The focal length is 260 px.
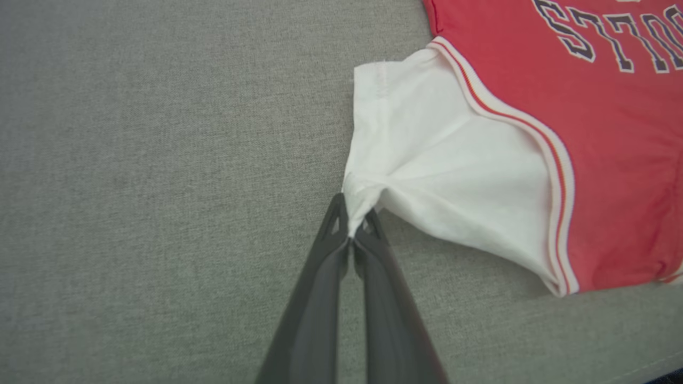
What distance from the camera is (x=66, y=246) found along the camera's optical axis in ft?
0.37

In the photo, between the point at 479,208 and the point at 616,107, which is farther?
the point at 616,107

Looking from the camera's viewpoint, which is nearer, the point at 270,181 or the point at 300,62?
the point at 270,181

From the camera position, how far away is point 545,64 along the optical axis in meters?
0.16

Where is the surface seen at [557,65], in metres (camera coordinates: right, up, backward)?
(0.135, 0.074, -0.157)

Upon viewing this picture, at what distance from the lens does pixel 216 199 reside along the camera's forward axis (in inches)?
4.89

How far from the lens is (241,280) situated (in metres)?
0.11

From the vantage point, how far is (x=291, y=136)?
13.7 centimetres

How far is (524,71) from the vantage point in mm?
156

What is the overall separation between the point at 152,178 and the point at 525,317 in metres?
0.19

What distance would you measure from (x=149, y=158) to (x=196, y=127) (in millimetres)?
28

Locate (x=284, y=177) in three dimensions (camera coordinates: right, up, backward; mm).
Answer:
(-28, 3, -129)

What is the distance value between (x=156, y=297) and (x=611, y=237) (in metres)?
0.22

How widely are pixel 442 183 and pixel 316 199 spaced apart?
2.38 inches

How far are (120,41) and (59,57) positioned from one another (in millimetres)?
41

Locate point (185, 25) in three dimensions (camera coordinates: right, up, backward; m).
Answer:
(-0.103, 0.104, -0.167)

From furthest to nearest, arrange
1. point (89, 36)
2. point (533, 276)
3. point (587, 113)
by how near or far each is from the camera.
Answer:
point (89, 36), point (587, 113), point (533, 276)

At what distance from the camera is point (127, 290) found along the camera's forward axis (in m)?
0.11

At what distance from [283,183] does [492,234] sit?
0.10m

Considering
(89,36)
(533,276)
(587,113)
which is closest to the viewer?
(533,276)

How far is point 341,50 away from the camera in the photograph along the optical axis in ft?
0.54

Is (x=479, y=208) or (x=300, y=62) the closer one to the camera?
(x=479, y=208)

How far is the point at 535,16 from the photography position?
0.17 meters
